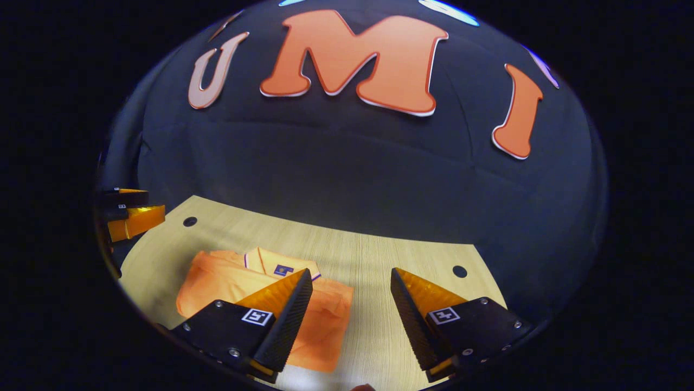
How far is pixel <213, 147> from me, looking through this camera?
Looks like 368 mm.
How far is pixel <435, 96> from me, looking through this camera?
Looks like 237 mm.
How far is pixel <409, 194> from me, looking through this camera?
Looks like 378 mm.
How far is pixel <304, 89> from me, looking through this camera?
Looks like 266 mm.
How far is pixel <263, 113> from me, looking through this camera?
Looks like 303 mm.
